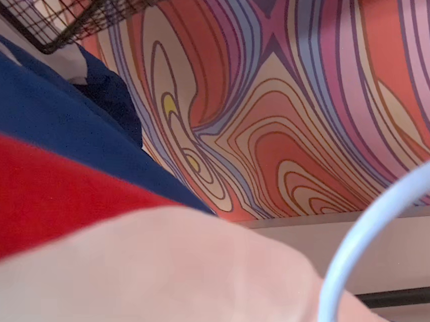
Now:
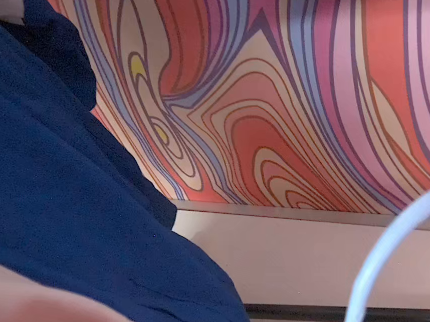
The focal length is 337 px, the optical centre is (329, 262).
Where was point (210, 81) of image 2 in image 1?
[233, 107]
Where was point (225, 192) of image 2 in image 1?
[253, 209]
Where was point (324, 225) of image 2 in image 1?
[348, 224]
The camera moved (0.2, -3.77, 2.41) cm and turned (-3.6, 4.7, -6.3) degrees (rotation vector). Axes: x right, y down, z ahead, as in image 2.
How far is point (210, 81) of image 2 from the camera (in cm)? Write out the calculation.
In image 1: (233, 107)
Lens distortion: small, but non-square pixels can throw off triangulation
Depth ≈ 46.0 cm
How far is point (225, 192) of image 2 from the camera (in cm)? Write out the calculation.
In image 1: (253, 209)
Lens distortion: small, but non-square pixels can throw off triangulation
Depth ≈ 64.6 cm
